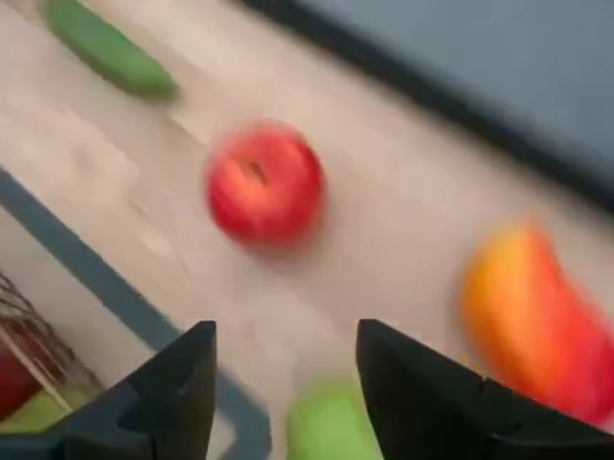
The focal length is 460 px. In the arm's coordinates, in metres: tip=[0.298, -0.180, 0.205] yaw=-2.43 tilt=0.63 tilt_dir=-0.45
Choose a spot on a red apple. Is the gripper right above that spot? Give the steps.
Red apple: pixel (267, 183)
Going straight down, the gripper lands at: (344, 351)
Gap right in the image ≈ -0.036 m
Gap up in the image ≈ 0.097 m
Image right, in the arm's axes = (cos(yaw), sin(yaw)) = (cos(-2.43), sin(-2.43)) = (-0.757, -0.653)
Image up, in the arm's axes = (-sin(yaw), cos(yaw)) = (0.653, -0.757)
Move = gap right × image right + gap up × image up = -0.036 × (-0.757, -0.653) + 0.097 × (0.653, -0.757) = (0.091, -0.050) m
New position = tip + move = (0.298, -0.180) + (0.091, -0.050) = (0.389, -0.230) m
Distance to move = √(0.091² + (-0.050)²) = 0.104 m
Lined up (within 0.02 m)? 0.104 ≥ 0.02, so no
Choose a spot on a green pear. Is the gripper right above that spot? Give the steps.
Green pear: pixel (332, 449)
Going straight down, the gripper lands at: (344, 351)
Gap right in the image ≈ -0.004 m
Gap up in the image ≈ -0.052 m
Image right, in the arm's axes = (cos(yaw), sin(yaw)) = (cos(-2.43), sin(-2.43)) = (-0.757, -0.653)
Image up, in the arm's axes = (-sin(yaw), cos(yaw)) = (0.653, -0.757)
Move = gap right × image right + gap up × image up = -0.004 × (-0.757, -0.653) + (-0.052) × (0.653, -0.757) = (-0.031, 0.042) m
New position = tip + move = (0.298, -0.180) + (-0.031, 0.042) = (0.267, -0.138) m
Distance to move = √((-0.031)² + 0.042²) = 0.052 m
Lined up (within 0.02 m)? 0.052 ≥ 0.02, so no
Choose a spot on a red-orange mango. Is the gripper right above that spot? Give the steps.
Red-orange mango: pixel (539, 328)
Going straight down, the gripper lands at: (344, 351)
Gap right in the image ≈ 0.104 m
Gap up in the image ≈ 0.011 m
Image right, in the arm's axes = (cos(yaw), sin(yaw)) = (cos(-2.43), sin(-2.43)) = (-0.757, -0.653)
Image up, in the arm's axes = (-sin(yaw), cos(yaw)) = (0.653, -0.757)
Move = gap right × image right + gap up × image up = 0.104 × (-0.757, -0.653) + 0.011 × (0.653, -0.757) = (-0.072, -0.076) m
New position = tip + move = (0.298, -0.180) + (-0.072, -0.076) = (0.226, -0.256) m
Distance to move = √((-0.072)² + (-0.076)²) = 0.105 m
Lined up (within 0.02 m)? 0.105 ≥ 0.02, so no
